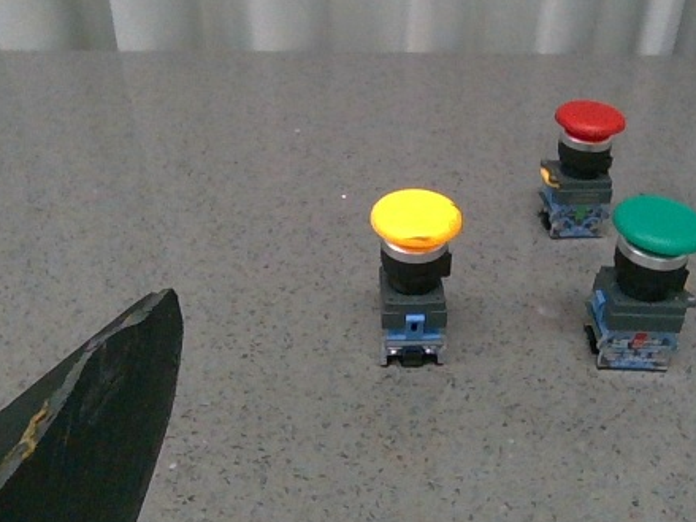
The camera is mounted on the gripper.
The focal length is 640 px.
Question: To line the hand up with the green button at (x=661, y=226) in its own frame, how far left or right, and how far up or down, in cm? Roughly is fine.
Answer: right by 11 cm, down by 8 cm

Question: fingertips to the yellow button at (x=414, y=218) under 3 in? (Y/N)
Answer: N

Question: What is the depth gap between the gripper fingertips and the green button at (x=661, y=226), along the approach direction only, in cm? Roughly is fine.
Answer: 13 cm

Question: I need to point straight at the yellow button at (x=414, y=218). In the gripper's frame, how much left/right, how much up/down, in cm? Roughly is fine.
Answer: right by 1 cm, down by 8 cm

